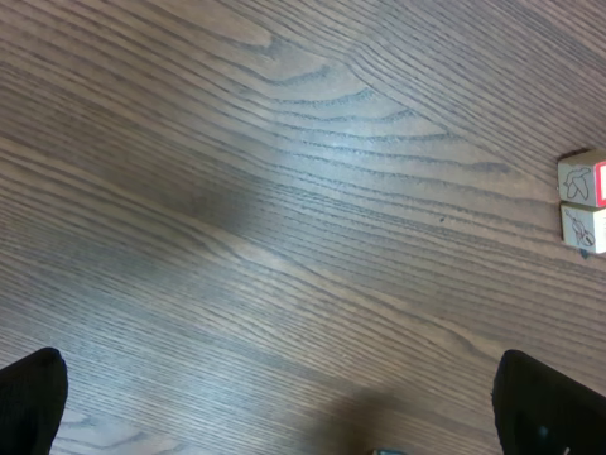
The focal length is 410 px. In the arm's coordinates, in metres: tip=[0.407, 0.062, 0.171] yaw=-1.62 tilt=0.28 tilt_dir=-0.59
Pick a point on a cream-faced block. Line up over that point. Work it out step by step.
Cream-faced block: at (599, 228)
Going straight down, the gripper lands at: (233, 221)
Offset right in the picture ≈ 0.244 m
Offset up in the picture ≈ -0.002 m
Picture right, in the arm's axes = (cos(yaw), sin(yaw)) = (cos(-1.62), sin(-1.62)) = (-0.049, -0.999)
Picture up, in the arm's axes = (-sin(yaw), cos(yaw)) = (0.999, -0.049)
Move = offset right × picture right + offset up × picture up = 0.244 × (-0.049, -0.999) + (-0.002) × (0.999, -0.049) = (-0.014, -0.244) m
New position = tip + move = (0.407, 0.062) + (-0.014, -0.244) = (0.393, -0.182) m
Distance to move = √((-0.014)² + (-0.244)²) = 0.244 m
Lined up to begin with (within 0.02 m)? 0.244 ≥ 0.02, so no
